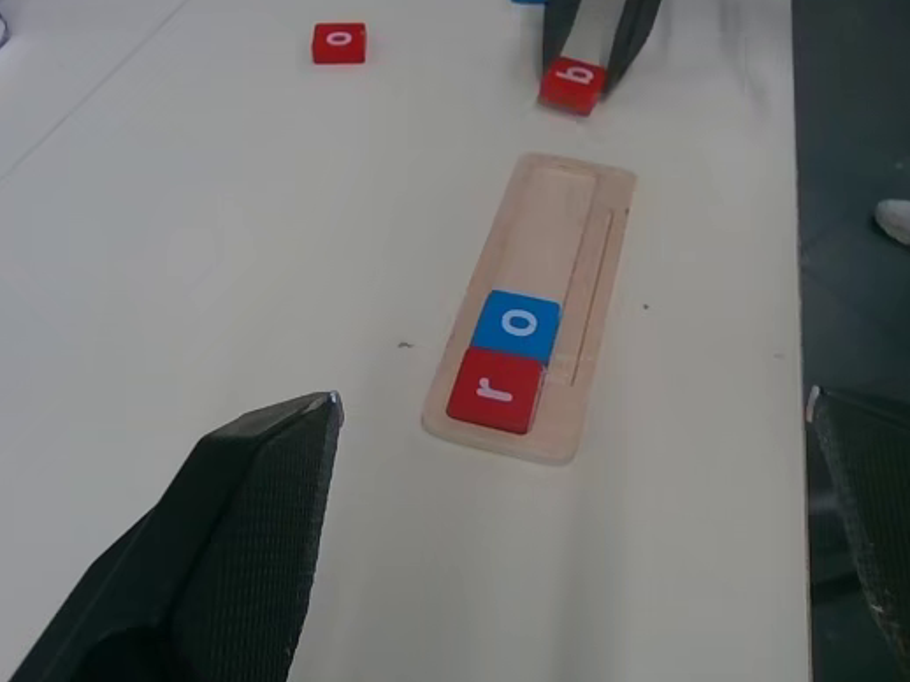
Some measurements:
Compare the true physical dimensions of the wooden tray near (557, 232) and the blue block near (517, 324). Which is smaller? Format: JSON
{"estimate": "blue block"}
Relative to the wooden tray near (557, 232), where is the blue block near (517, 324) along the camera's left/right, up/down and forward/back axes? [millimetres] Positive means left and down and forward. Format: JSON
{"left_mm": 19, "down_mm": 46, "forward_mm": -42}
